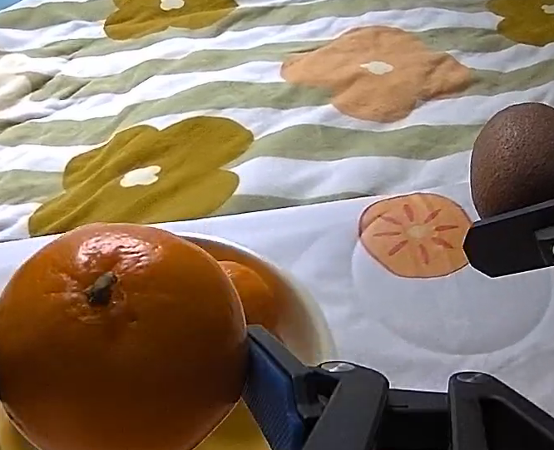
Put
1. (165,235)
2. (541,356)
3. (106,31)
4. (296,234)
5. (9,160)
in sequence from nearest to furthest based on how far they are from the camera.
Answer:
1. (165,235)
2. (541,356)
3. (296,234)
4. (9,160)
5. (106,31)

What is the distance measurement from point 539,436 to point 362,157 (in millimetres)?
693

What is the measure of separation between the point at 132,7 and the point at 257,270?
3.159 ft

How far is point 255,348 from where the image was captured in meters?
0.13

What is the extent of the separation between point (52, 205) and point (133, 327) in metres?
0.68

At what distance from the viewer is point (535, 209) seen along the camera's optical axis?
17.2 cm

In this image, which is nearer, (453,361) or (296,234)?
(453,361)

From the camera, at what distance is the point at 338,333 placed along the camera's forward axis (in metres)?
0.35

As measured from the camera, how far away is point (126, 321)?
4.60 inches

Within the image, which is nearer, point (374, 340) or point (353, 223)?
point (374, 340)

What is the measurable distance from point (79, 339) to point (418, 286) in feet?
0.95

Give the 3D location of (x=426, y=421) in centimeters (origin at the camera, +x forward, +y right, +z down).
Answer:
(9.9, 2.6, 3.2)

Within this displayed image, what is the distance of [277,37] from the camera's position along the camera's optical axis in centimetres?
103.5

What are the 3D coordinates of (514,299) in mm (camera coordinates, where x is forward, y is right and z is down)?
(365, 149, 45)

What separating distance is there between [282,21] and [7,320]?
102.3 centimetres

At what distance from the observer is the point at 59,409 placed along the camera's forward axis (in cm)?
11.3

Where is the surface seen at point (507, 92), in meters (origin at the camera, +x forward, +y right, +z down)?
(0.877, 0.355, -0.189)

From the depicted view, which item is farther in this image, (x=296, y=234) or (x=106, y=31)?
(x=106, y=31)

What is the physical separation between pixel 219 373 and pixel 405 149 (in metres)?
0.70

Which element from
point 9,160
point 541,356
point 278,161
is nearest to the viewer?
point 541,356

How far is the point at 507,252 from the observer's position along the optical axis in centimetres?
18.1

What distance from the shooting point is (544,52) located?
94.1cm

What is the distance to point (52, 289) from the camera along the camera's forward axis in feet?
0.39
